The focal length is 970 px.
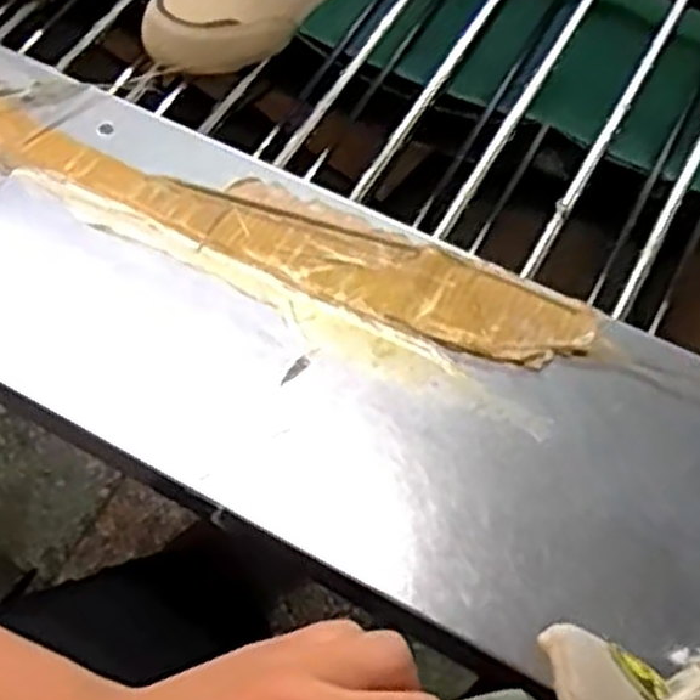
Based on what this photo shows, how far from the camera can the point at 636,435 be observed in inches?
24.39

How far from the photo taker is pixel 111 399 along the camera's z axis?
0.621 metres

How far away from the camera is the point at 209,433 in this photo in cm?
60.9

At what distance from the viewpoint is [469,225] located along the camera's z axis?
1212 millimetres

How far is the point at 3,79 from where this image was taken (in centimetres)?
74.3

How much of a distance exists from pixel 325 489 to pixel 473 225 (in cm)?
68.3

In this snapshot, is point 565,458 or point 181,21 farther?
point 181,21

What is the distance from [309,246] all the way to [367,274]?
0.154 ft

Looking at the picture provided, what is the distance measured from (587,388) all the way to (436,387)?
9.6 centimetres

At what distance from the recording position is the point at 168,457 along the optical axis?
60.4cm

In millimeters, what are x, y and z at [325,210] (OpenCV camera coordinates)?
(-19, -101, 696)

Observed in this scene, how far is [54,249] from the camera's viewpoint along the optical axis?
0.670 meters

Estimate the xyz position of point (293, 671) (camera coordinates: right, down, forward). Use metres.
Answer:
(-0.019, 0.105, 0.325)

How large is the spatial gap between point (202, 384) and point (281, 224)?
0.137 m

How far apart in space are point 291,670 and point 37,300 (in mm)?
406

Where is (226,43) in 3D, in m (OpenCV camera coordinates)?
(-0.101, -0.250, 0.775)

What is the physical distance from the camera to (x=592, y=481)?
0.603m

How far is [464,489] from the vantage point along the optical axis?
0.599 m

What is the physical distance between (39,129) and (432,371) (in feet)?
1.152

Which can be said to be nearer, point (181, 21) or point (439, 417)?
point (439, 417)
